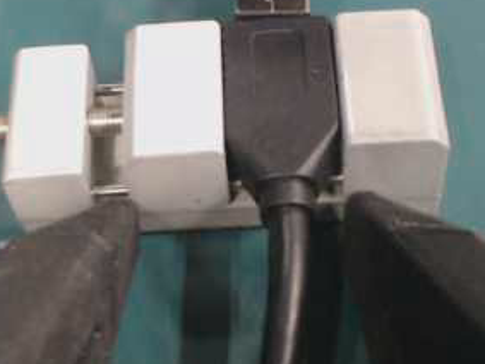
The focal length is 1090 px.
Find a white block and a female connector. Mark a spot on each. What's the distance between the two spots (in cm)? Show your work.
White block: pixel (177, 115), depth ≈ 13.7 cm
Female connector: pixel (278, 97), depth ≈ 14.3 cm
Difference across the image ≈ 1.3 cm
Depth difference = 14.3 − 13.7 = 0.6 cm
Straight-line distance = √(difference across the image² + depth difference²) = √(1.3² + 0.6²) = 1.4 cm
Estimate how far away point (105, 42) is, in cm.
18.0
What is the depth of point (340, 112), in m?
0.143
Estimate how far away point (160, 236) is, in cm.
15.6
